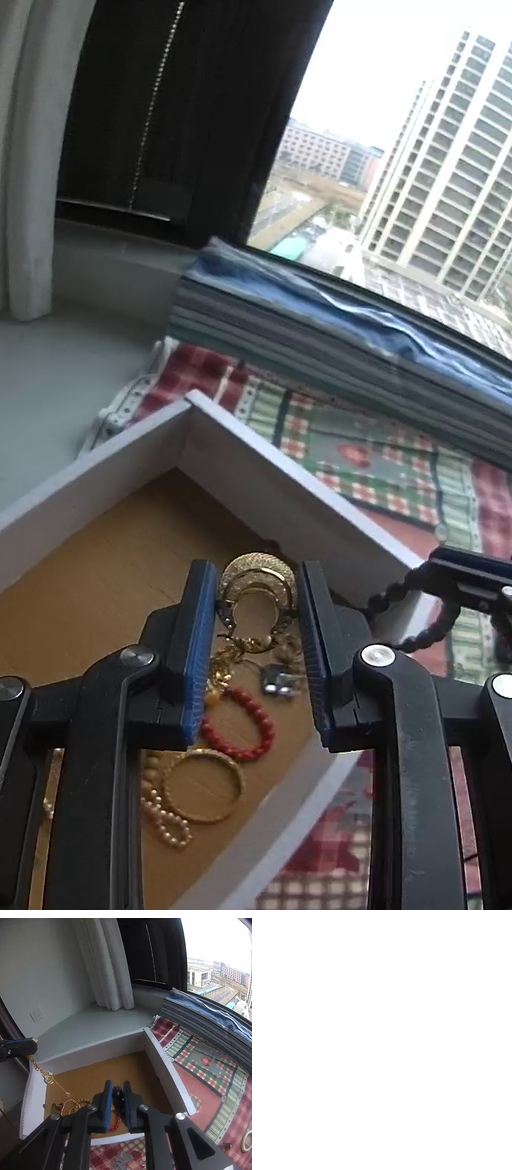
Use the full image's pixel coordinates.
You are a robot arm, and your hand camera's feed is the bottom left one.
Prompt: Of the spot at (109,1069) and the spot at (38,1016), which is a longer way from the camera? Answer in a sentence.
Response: The spot at (38,1016) sits farther back.

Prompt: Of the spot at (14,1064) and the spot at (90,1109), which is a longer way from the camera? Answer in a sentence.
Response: The spot at (14,1064) sits farther back.

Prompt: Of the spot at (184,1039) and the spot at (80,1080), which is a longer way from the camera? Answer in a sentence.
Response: The spot at (184,1039) sits farther back.

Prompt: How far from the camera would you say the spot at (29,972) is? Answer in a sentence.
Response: That's 49.9 centimetres.

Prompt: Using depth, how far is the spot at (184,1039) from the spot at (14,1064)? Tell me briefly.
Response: Around 109.8 centimetres, point to point.

